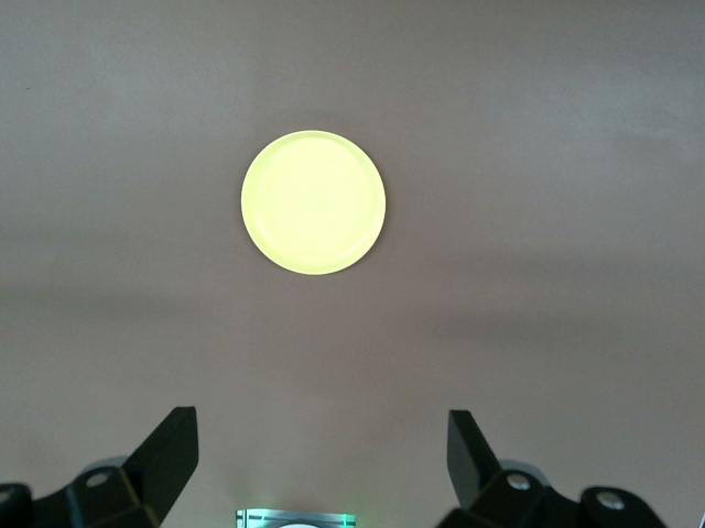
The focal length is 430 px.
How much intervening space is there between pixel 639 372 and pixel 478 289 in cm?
28.2

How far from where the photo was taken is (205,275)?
0.587 metres

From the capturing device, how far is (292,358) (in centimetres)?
61.9

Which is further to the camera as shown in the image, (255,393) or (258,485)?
(258,485)

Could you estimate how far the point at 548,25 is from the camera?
51.1 cm

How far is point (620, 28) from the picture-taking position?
0.512m

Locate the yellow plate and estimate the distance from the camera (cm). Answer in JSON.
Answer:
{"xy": [314, 201], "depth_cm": 55.9}

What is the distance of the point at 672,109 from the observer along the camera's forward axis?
535 millimetres

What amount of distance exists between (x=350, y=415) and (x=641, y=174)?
524 millimetres

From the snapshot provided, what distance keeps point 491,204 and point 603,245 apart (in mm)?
168

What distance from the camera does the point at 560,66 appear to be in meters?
0.522

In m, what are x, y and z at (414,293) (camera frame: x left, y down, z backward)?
(-0.083, 0.038, -0.595)

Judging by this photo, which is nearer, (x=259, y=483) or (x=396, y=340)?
(x=396, y=340)

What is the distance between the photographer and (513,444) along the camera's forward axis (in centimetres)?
65.6

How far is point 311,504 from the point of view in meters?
0.683

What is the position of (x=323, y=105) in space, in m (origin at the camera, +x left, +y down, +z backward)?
(0.040, -0.201, -0.532)

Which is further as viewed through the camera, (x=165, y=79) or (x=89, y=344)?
(x=89, y=344)

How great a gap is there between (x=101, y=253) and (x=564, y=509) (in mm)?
624
